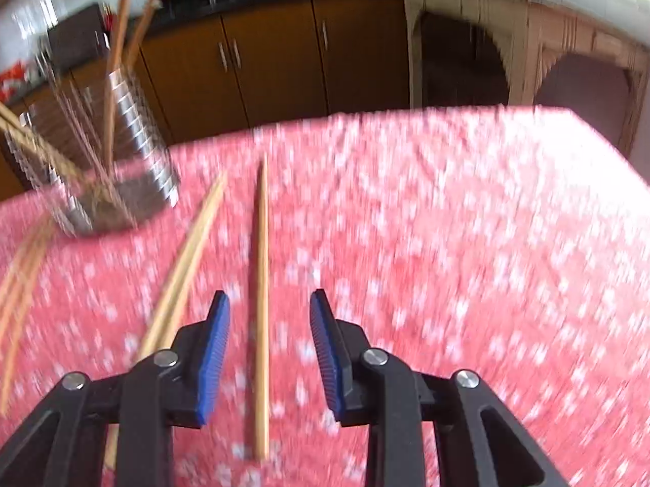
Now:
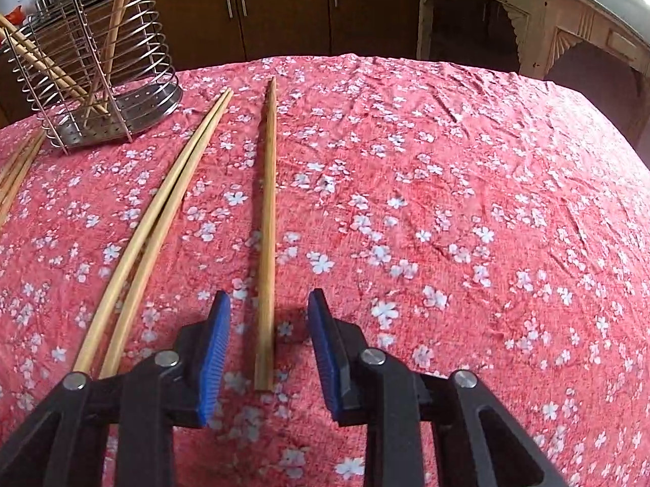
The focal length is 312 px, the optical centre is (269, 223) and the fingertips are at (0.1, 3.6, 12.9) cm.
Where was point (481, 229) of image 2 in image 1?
[456, 303]
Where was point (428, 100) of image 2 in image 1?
[412, 163]
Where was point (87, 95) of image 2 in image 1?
[91, 181]
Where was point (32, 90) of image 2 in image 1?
[36, 180]
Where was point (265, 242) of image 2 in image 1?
[260, 333]
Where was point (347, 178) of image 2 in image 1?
[332, 264]
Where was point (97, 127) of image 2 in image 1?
[103, 213]
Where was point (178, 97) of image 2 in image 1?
[175, 180]
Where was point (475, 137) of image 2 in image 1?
[457, 199]
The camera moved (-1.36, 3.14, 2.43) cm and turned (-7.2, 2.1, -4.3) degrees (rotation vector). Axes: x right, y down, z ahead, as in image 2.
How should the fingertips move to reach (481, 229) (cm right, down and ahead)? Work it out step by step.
Match in image 1: (456, 303)
Lens distortion: too large to triangulate
Estimated depth ≈ 14.3 cm
Right of the camera ≈ 11.7 cm
Down from the camera ≈ 0.3 cm
From the fingertips = (right, down, depth) - fingertips = (11.7, 0.3, 14.3) - (0.1, 3.6, 12.9) = (11.6, -3.3, 1.4) cm
Between the fingers? no
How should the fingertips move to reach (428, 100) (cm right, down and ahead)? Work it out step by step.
Match in image 1: (412, 163)
Lens distortion: too large to triangulate
Estimated depth ≈ 23.5 cm
Right of the camera ≈ 14.0 cm
Down from the camera ≈ -10.9 cm
From the fingertips = (right, down, depth) - fingertips = (14.0, -10.9, 23.5) - (0.1, 3.6, 12.9) = (13.9, -14.5, 10.6) cm
Between the fingers? no
